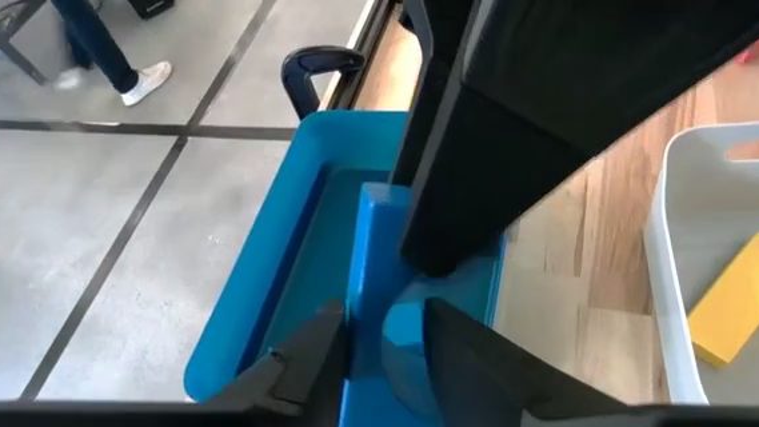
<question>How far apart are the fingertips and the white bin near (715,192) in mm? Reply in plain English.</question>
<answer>The white bin near (715,192) is located 295 millimeters from the end effector's fingertips.</answer>
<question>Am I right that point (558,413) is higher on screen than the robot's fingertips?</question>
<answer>No.</answer>
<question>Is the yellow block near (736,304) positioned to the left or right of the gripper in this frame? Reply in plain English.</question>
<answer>The yellow block near (736,304) lies to the gripper's right.</answer>
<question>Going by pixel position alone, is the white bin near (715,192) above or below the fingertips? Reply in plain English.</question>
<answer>In the shot, the white bin near (715,192) is above the fingertips.</answer>
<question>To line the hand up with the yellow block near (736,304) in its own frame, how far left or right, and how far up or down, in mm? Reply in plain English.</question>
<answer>To line the gripper up with the yellow block near (736,304) in its own frame, it should move 218 millimeters right and 65 millimeters down.</answer>
